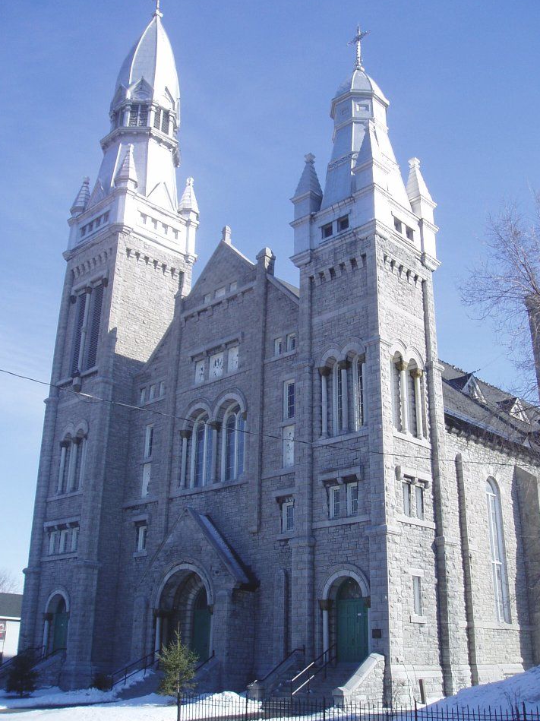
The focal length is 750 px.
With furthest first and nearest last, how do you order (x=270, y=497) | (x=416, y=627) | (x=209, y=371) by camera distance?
(x=209, y=371) > (x=270, y=497) > (x=416, y=627)

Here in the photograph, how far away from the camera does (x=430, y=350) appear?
1102 inches

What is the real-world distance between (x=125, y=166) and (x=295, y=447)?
67.2ft

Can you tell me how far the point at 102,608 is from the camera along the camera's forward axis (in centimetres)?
3190

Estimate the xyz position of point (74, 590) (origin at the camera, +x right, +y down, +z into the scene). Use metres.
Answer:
(-8.34, 9.80, 31.86)

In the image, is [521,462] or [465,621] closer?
[465,621]

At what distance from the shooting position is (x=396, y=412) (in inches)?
1016

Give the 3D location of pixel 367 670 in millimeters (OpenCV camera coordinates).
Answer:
(2719, 8665, 20894)

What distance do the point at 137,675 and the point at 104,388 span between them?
12941 millimetres

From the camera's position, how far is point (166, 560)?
2867 cm

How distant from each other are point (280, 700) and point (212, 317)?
1719 centimetres

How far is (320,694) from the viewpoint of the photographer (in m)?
21.6

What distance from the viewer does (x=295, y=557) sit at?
81.5ft

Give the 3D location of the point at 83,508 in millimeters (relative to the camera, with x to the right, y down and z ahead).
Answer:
(-8242, 6558, 33124)

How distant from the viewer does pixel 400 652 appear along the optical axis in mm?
21951

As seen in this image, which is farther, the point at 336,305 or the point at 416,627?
the point at 336,305

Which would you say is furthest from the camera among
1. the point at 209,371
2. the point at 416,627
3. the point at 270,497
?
the point at 209,371

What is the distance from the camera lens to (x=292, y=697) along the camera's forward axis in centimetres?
2125

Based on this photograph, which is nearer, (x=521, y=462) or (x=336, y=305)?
(x=336, y=305)

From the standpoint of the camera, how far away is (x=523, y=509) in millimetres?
31459

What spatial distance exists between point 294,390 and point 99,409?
416 inches

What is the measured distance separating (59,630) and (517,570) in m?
19.8

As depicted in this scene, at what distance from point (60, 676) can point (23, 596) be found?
5563mm
